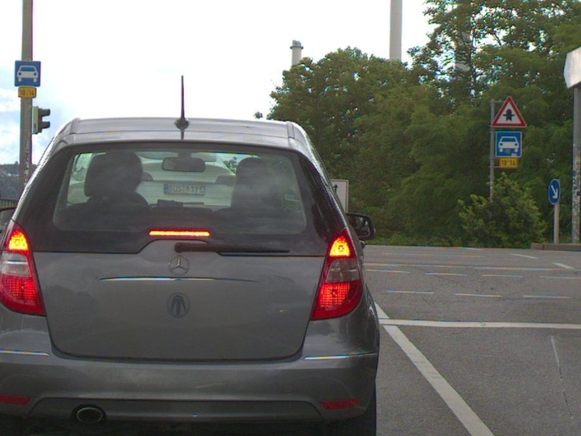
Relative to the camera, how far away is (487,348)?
53.6 ft

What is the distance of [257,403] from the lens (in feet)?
29.4

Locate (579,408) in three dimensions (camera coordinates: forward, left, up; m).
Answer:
(12.59, -1.65, -1.08)

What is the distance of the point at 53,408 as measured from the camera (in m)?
9.05

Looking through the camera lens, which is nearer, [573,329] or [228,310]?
[228,310]

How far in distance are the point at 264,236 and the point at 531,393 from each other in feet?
14.6

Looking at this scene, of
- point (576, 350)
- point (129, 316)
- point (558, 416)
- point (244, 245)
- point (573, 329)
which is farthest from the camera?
point (573, 329)

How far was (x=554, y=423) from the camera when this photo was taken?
11.9m

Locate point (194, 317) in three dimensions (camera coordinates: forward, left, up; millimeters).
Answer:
(9103, 397, -408)

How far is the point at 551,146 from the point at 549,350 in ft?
156

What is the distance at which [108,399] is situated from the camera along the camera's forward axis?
352 inches

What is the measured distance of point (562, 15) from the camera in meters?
79.0

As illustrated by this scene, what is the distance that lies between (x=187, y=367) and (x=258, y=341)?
316 millimetres

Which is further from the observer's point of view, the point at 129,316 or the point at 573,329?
the point at 573,329

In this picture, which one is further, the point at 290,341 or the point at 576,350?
the point at 576,350

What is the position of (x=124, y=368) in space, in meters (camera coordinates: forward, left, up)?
(9.04, 0.68, -0.61)

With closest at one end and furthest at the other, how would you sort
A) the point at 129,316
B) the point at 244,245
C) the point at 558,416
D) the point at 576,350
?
1. the point at 129,316
2. the point at 244,245
3. the point at 558,416
4. the point at 576,350

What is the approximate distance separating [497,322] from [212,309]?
10045 mm

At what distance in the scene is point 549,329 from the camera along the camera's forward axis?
1832 cm

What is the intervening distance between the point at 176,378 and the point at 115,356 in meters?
0.27

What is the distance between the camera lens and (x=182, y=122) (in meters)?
9.67

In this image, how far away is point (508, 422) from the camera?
11.9 metres

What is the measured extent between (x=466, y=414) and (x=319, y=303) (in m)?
3.33
